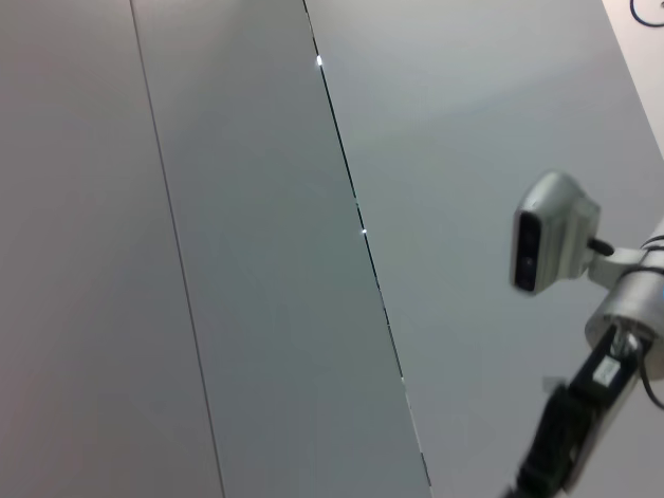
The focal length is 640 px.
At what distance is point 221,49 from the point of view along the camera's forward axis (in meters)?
0.780

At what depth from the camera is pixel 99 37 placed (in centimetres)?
60.8

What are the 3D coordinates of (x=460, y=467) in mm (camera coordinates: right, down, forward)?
(172, 294, 871)

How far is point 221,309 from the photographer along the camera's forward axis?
0.630 m

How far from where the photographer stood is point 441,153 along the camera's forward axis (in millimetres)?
890

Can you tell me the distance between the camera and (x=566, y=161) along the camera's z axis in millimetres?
817

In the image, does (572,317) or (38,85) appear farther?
(572,317)

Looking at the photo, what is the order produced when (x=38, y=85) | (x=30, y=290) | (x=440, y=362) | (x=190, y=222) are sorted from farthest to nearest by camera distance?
(x=440, y=362) > (x=190, y=222) > (x=38, y=85) > (x=30, y=290)

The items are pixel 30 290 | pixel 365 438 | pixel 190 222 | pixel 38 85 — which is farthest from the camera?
pixel 365 438

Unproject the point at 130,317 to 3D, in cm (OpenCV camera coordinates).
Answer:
(-16.4, 5.6, 52.6)

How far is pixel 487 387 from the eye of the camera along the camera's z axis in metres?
0.857

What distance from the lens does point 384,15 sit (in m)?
0.932

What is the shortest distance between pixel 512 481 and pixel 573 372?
164mm

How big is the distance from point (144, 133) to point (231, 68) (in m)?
0.208

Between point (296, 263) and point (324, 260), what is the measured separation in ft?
0.219

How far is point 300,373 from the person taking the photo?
0.711 meters

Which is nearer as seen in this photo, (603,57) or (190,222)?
(190,222)

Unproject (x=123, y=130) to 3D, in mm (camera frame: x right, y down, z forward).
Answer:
(-191, -109, 592)

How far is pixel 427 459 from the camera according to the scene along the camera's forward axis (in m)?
0.892

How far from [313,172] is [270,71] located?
0.478ft

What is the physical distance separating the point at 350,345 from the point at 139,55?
16.60 inches

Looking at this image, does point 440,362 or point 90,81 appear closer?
point 90,81

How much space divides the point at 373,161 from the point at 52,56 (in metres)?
0.489
